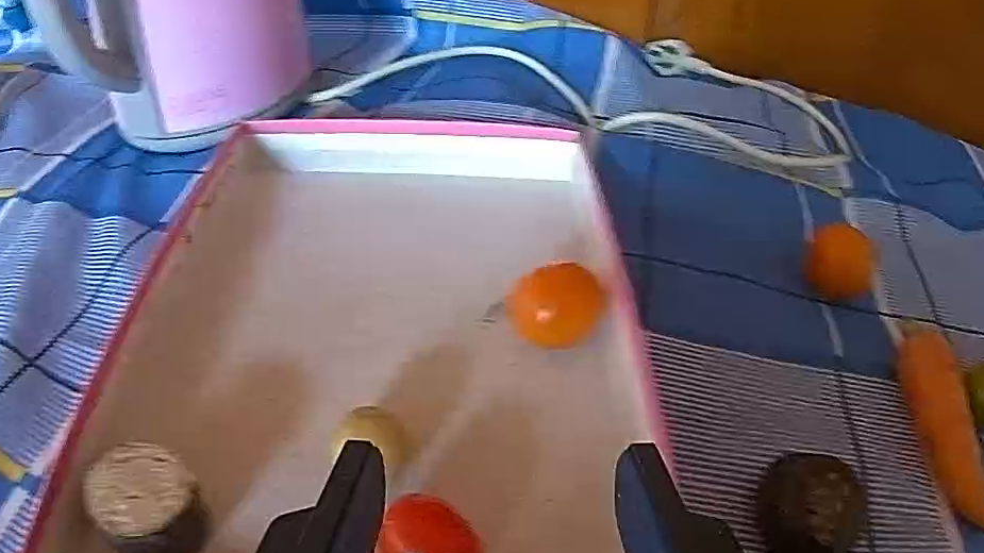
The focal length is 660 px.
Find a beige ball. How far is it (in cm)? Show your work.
Pixel: (369, 420)
Opposite edges: (335, 430), (408, 441)
Apparent size = √((408 - 335)² + (441 - 430)²) = 74 px
True size ≈ 2.3 cm
Distance = focal length × true size / apparent size = 660 × 2.3 / 74 = 20.5 cm
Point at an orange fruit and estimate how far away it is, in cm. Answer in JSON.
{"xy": [835, 257], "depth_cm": 28.9}
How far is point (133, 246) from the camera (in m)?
0.29
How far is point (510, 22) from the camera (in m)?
0.50
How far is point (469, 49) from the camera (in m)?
0.47
